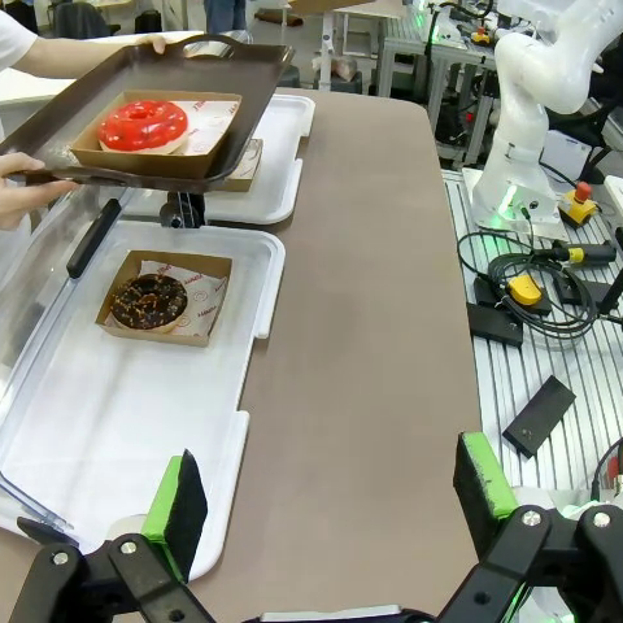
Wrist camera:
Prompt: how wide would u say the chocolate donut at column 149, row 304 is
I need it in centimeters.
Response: 9

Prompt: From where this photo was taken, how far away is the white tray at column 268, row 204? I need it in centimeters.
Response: 71

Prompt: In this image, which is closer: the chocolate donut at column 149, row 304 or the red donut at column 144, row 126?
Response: red donut

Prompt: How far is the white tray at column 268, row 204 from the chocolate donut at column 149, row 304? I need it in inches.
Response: 10

